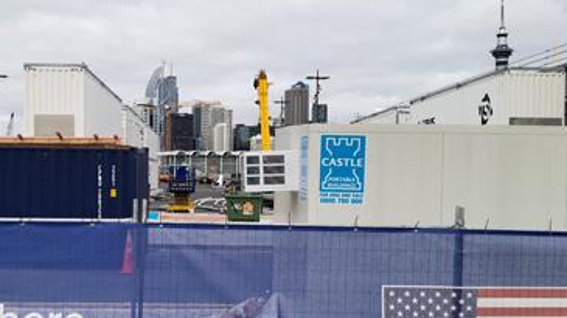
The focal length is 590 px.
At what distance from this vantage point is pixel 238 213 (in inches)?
581

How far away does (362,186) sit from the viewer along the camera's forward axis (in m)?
6.83

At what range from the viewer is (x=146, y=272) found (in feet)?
13.9

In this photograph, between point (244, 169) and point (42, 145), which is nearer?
point (244, 169)

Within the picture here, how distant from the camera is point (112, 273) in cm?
421

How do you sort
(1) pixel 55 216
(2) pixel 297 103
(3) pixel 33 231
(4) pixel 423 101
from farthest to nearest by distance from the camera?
(2) pixel 297 103 > (4) pixel 423 101 > (1) pixel 55 216 > (3) pixel 33 231

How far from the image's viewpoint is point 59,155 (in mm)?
13145

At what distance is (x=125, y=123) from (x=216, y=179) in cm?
4286

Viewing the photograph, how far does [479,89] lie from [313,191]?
14.7 meters

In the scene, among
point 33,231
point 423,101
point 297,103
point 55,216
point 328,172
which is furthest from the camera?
point 297,103

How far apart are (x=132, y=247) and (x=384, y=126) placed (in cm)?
358

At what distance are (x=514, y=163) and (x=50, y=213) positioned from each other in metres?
9.97

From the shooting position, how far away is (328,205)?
6782 mm

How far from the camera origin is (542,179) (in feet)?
24.1

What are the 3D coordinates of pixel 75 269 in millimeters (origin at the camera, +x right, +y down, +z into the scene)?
(-1534, 813, 4166)

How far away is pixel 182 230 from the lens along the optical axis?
14.2ft

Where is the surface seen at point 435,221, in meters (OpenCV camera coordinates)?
(1.68, 0.71, 7.08)

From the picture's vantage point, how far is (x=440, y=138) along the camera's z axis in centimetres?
708

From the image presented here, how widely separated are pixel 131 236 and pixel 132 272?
261mm

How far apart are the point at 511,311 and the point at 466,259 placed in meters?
0.51

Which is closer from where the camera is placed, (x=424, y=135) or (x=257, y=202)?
(x=424, y=135)

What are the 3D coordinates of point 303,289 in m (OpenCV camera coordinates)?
(0.13, 0.97, 4.47)

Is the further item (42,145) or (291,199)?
(42,145)
